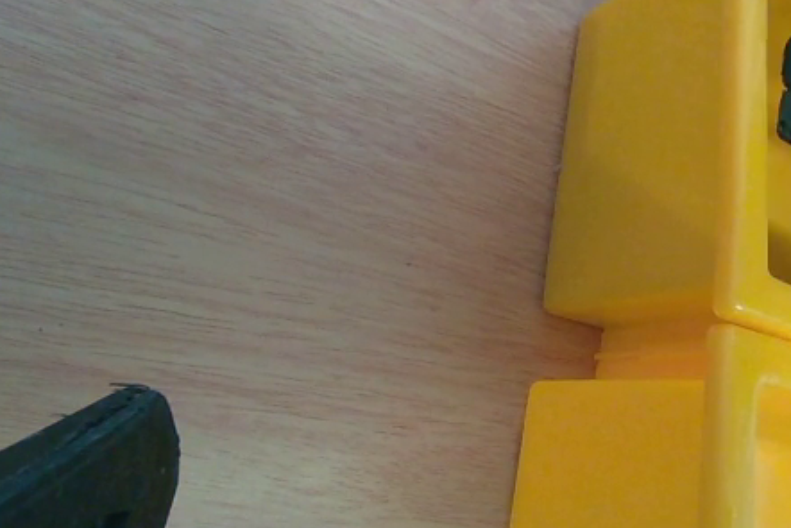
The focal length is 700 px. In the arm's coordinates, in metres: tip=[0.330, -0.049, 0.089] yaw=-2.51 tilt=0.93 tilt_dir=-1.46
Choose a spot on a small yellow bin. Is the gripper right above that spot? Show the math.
Small yellow bin: pixel (691, 217)
Going straight down, the gripper lands at: (304, 422)
Offset right in the image ~ 0.060 m
Offset up in the image ~ 0.044 m
Image right, in the arm's axes = (cos(yaw), sin(yaw)) = (cos(-2.51), sin(-2.51)) = (-0.807, -0.590)
Image up, in the arm's axes = (-sin(yaw), cos(yaw)) = (0.590, -0.807)
Move = offset right * image right + offset up * image up = 0.060 * (-0.807, -0.590) + 0.044 * (0.590, -0.807) = (-0.022, -0.071) m
Goal = tip + move = (0.330, -0.049) + (-0.022, -0.071) = (0.308, -0.120) m
Distance to move = sqrt((-0.022)**2 + (-0.071)**2) = 0.074 m
Lined up (within 0.02 m)? 0.074 >= 0.02, so no
